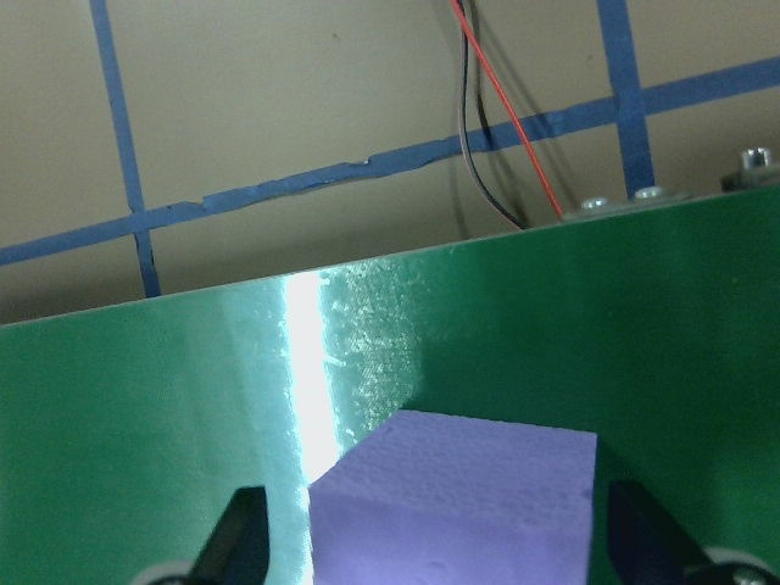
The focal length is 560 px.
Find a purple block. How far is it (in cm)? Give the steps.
Position in the image: (450, 500)
Edge pixels: (310, 497), (592, 497)
Span in the image = 592 − 310 = 282 px
Actual span ≈ 6.5 cm
Distance = focal length × actual span / span in the image = 560 × 6.5 / 282 = 12.9 cm
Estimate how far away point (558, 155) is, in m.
0.219
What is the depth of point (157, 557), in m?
0.221
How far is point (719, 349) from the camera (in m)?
0.149
